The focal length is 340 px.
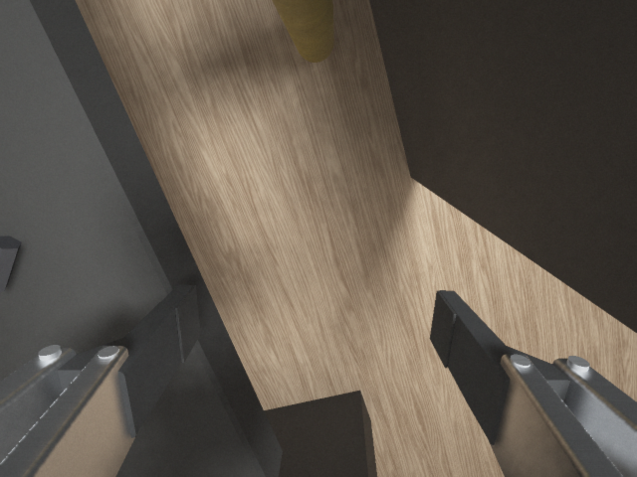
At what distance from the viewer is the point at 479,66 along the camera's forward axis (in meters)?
0.325

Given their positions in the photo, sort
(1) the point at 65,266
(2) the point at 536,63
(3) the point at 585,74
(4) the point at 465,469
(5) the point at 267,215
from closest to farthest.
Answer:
(1) the point at 65,266
(3) the point at 585,74
(2) the point at 536,63
(5) the point at 267,215
(4) the point at 465,469

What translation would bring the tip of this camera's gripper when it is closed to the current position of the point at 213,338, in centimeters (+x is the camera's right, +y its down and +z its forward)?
(-5.0, 1.9, 2.9)

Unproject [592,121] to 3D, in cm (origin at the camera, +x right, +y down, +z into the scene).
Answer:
(16.5, -7.0, 20.2)

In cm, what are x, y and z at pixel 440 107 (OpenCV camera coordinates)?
(17.3, -18.6, 47.6)

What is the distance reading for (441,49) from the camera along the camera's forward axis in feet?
1.343

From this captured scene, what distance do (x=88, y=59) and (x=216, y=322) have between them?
0.125m

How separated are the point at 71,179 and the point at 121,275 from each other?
41mm

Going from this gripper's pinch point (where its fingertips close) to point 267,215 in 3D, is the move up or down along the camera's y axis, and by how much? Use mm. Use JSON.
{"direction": "up", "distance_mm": 94}

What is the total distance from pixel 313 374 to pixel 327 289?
0.310 meters

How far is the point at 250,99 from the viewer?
2.737ft

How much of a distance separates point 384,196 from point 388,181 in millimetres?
40

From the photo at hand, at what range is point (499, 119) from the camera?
31.6 cm

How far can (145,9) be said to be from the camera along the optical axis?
2.570 feet

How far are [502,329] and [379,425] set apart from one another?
52.0 cm

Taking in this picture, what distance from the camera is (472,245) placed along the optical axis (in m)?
0.925

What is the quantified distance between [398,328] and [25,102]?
101.7cm

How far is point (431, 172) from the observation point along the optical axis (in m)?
0.636

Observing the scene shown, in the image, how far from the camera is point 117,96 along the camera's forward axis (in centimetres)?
14.2

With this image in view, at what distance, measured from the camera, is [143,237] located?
0.134 m

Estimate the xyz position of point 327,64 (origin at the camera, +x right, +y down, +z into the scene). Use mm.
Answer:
(23, -416, 800)

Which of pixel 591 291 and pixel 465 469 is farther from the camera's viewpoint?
pixel 465 469

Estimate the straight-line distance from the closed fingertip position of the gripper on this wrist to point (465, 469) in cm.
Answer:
141.5

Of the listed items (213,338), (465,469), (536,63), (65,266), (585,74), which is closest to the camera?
(65,266)

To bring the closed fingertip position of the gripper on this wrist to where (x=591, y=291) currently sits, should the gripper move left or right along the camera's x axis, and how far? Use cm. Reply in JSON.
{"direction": "right", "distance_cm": 20.4}

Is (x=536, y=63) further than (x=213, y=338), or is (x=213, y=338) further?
(x=536, y=63)

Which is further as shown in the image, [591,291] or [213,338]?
[591,291]
